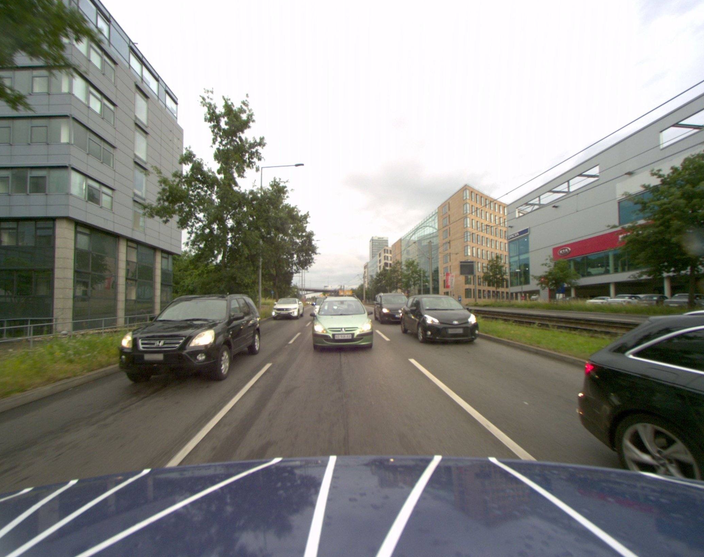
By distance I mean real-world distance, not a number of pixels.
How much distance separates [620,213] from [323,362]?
4711cm

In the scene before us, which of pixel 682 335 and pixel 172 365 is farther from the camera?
pixel 172 365

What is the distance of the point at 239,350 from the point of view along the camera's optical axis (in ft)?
22.3

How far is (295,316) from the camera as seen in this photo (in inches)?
817

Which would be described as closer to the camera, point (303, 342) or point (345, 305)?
point (345, 305)

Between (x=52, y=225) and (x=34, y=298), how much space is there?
5.00 m

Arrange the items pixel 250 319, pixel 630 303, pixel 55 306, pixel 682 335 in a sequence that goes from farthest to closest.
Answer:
pixel 630 303, pixel 55 306, pixel 250 319, pixel 682 335

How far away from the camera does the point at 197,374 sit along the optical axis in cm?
499

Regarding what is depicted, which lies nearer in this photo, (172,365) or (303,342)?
(172,365)

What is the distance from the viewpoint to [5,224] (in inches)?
777

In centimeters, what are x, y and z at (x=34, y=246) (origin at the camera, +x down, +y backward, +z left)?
(-237, -2196, 2378)

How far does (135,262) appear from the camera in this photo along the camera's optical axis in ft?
87.4

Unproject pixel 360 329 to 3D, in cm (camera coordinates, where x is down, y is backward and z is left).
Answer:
(139, -835, -19)

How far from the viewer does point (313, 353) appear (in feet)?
28.9

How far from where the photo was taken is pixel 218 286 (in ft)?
57.7

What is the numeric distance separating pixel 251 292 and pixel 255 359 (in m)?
9.75

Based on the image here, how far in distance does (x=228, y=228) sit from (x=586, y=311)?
32.4 meters

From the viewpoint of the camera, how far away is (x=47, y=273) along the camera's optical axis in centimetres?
1992

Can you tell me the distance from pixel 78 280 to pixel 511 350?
26465mm

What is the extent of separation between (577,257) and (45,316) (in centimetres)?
5863

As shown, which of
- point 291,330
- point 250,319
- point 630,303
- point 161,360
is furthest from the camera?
point 630,303

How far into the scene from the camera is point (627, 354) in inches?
105

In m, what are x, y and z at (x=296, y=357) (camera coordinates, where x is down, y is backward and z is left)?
(2.21, -8.49, 1.60)
